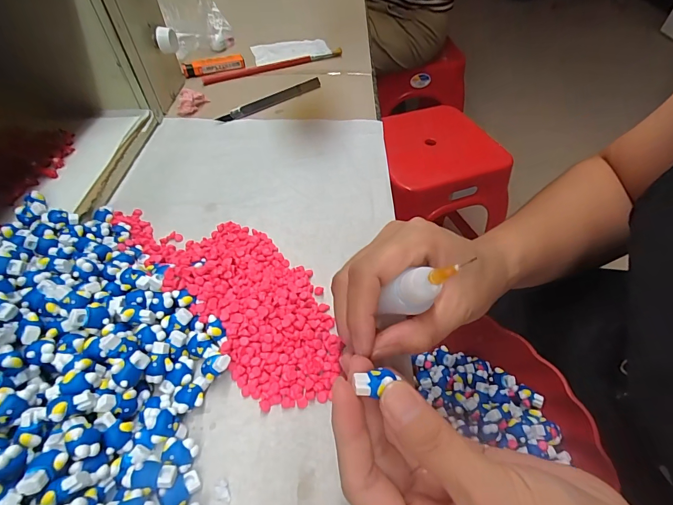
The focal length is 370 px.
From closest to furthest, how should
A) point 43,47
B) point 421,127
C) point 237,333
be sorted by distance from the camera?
point 237,333 < point 43,47 < point 421,127

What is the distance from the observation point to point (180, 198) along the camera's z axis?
0.328 meters

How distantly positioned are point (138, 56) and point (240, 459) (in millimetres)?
386

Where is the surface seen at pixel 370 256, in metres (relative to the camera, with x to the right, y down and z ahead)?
(0.017, 0.002, 0.178)

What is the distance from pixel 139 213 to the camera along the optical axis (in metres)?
0.312

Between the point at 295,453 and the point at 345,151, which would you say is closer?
the point at 295,453

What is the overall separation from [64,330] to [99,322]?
1.8cm

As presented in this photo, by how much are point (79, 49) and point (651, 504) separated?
539mm

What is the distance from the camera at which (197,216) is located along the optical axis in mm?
311

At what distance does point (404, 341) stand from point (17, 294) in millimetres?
227

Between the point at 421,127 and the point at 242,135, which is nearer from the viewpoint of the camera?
the point at 242,135

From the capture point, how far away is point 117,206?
0.314 meters

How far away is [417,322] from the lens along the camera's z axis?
176mm

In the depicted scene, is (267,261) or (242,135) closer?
(267,261)

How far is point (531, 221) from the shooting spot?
0.863 ft

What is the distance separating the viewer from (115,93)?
1.237ft

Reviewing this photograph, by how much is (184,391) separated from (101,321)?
0.065 metres

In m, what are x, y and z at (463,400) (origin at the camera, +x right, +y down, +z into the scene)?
(0.095, 0.110, 0.271)

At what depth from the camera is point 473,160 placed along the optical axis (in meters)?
0.760

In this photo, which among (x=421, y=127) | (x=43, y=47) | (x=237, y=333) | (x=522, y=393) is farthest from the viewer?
(x=421, y=127)

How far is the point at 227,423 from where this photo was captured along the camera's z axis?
204 mm

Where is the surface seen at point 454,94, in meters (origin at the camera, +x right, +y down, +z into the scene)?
(0.358, -0.479, 1.105)
